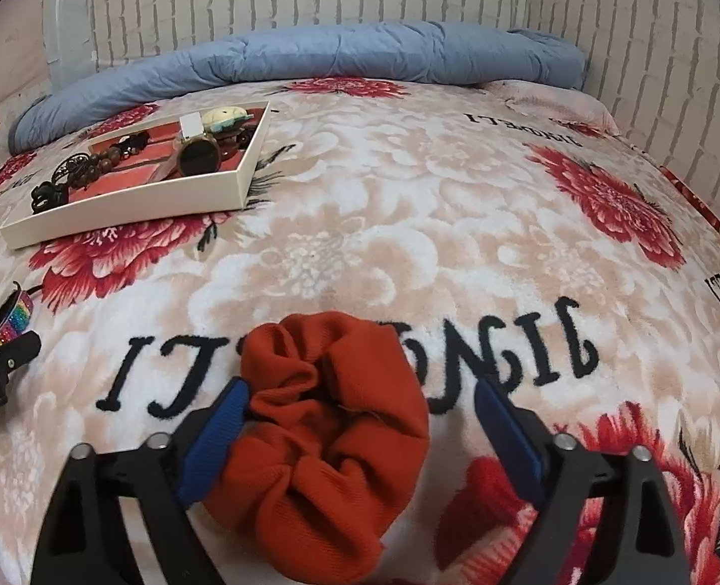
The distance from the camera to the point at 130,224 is 21.6 centimetres.
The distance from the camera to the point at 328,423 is 10.2 centimetres.
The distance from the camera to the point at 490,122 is 43.9 centimetres.
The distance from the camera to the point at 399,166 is 27.8 centimetres.
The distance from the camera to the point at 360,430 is 9.2 centimetres.
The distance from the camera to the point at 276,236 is 20.4 centimetres.
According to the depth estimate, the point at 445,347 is 14.7 centimetres from the camera.
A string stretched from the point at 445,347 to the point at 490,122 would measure 46.9 centimetres.
